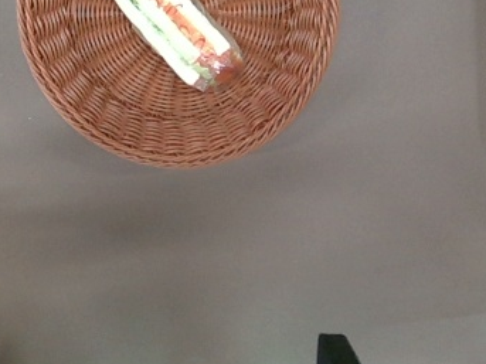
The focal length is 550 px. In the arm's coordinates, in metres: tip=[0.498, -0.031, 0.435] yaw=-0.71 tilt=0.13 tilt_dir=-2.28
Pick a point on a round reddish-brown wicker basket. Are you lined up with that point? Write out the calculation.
Round reddish-brown wicker basket: at (77, 89)
Where the gripper would land: (186, 96)
Gap right in the picture ≈ -0.106 m
Gap up in the picture ≈ 0.011 m
Picture right, in the arm's axes = (cos(yaw), sin(yaw)) = (cos(-0.71), sin(-0.71)) = (0.758, -0.652)
Picture up, in the arm's axes = (-sin(yaw), cos(yaw)) = (0.652, 0.758)
Move = gap right × picture right + gap up × picture up = -0.106 × (0.758, -0.652) + 0.011 × (0.652, 0.758) = (-0.073, 0.077) m
Target = tip + move = (0.498, -0.031) + (-0.073, 0.077) = (0.425, 0.046) m
Length of the move = √((-0.073)² + 0.077²) = 0.106 m
Lined up (within 0.02 m)? 0.106 ≥ 0.02, so no
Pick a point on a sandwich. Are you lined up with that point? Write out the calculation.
Sandwich: at (173, 20)
Where the gripper would land: (186, 96)
Gap right in the picture ≈ -0.008 m
Gap up in the picture ≈ 0.079 m
Picture right, in the arm's axes = (cos(yaw), sin(yaw)) = (cos(-0.71), sin(-0.71)) = (0.758, -0.652)
Picture up, in the arm's axes = (-sin(yaw), cos(yaw)) = (0.652, 0.758)
Move = gap right × picture right + gap up × picture up = -0.008 × (0.758, -0.652) + 0.079 × (0.652, 0.758) = (0.045, 0.065) m
Target = tip + move = (0.498, -0.031) + (0.045, 0.065) = (0.543, 0.034) m
Length of the move = √(0.045² + 0.065²) = 0.079 m
Lined up (within 0.02 m)? 0.079 ≥ 0.02, so no
